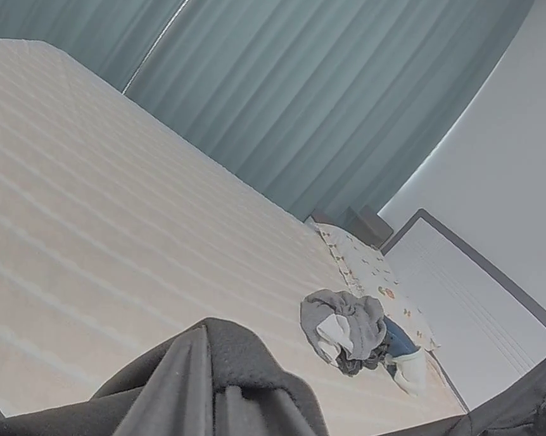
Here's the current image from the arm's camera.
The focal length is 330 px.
**From this vantage point, how far off is the surface at x=223, y=71? (Unit: centimeters) Round it. Leave out the unit.**
161

**From this vantage point, how far off is the surface at x=31, y=137? (Unit: centimeters) Round it. Leave out the unit.**
54

**From this vantage point, how far off is the surface at x=142, y=133? (Unit: centimeters) Round it. Leave out the unit.**
107

**From this vantage point, how far off is the surface at x=63, y=58? (Unit: centimeters) Round it. Leave out the unit.**
107

**From this vantage point, how far off is the surface at x=137, y=252? (Unit: centimeters) Round it. Leave out the unit.**
55

**From this vantage point, how far off is the surface at x=125, y=81? (Unit: centimeters) Round it. Leave out the unit.**
153

**How much is the distance from the surface at x=482, y=380 to the surface at x=125, y=81? (Unit: centimeters) Round it. Leave out the unit.**
209

**How far away does the surface at x=482, y=380 sit from the point where this was shot? (Unit: centimeters) Round it. Leave out the unit.**
107

